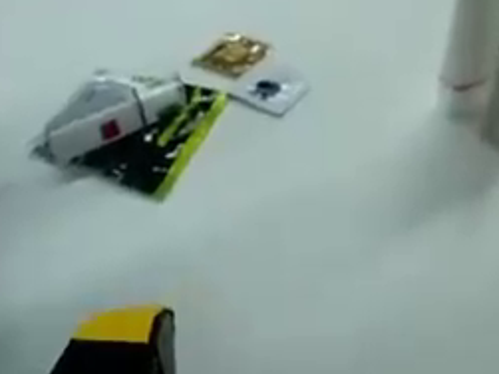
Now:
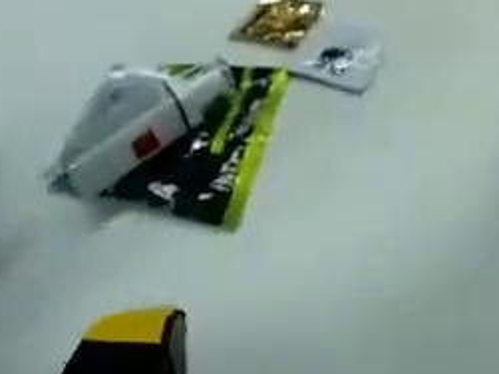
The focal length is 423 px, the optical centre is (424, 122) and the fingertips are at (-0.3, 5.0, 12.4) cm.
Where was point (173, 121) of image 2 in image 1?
[133, 117]
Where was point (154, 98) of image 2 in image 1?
[122, 98]
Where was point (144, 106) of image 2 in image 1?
[113, 102]
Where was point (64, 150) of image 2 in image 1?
[48, 125]
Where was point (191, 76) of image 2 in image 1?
[153, 86]
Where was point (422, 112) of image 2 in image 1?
[324, 135]
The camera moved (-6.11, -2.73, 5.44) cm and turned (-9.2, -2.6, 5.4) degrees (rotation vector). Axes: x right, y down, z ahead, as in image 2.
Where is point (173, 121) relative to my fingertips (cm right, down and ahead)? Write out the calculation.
Same point in image 1: (133, 117)
Lens distortion: too large to triangulate
Depth by eye ≈ 21.7 cm
Right of the camera ≈ -14.8 cm
Down from the camera ≈ -0.1 cm
From the fingertips = (right, down, depth) - fingertips = (-14.8, -0.1, 21.7) - (-0.3, 5.0, 12.4) = (-14.5, -5.1, 9.3) cm
If I closed now, would that point be between the fingertips? no
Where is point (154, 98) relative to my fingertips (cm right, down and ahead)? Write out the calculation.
Same point in image 1: (122, 98)
Lens distortion: too large to triangulate
Depth by eye ≈ 21.2 cm
Right of the camera ≈ -16.0 cm
Down from the camera ≈ -1.4 cm
From the fingertips = (right, down, depth) - fingertips = (-16.0, -1.4, 21.2) - (-0.3, 5.0, 12.4) = (-15.7, -6.4, 8.8) cm
If I closed now, would that point be between the fingertips? no
